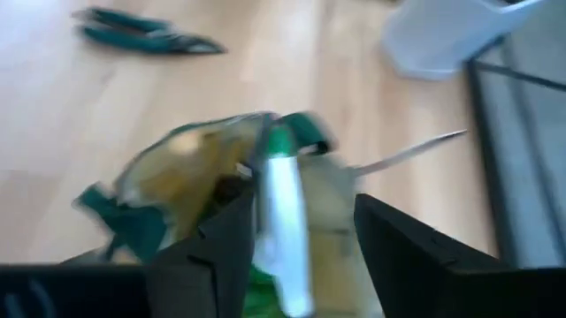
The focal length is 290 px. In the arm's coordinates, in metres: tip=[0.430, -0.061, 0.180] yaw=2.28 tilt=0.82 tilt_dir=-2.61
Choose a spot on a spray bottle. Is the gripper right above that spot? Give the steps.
Spray bottle: at (282, 220)
Going straight down, the gripper lands at: (292, 222)
Gap right in the picture ≈ -0.005 m
Gap up in the picture ≈ 0.000 m
Picture right, in the arm's axes = (cos(yaw), sin(yaw)) = (cos(2.28), sin(2.28)) = (-0.651, 0.759)
Picture up, in the arm's axes = (-sin(yaw), cos(yaw)) = (-0.759, -0.651)
Move = gap right × picture right + gap up × picture up = -0.005 × (-0.651, 0.759) + 0.000 × (-0.759, -0.651) = (0.003, -0.004) m
New position = tip + move = (0.430, -0.061) + (0.003, -0.004) = (0.433, -0.065) m
Length of the move = √(0.003² + (-0.004)²) = 0.005 m
Lined up (within 0.02 m)? 0.005 < 0.02, so yes
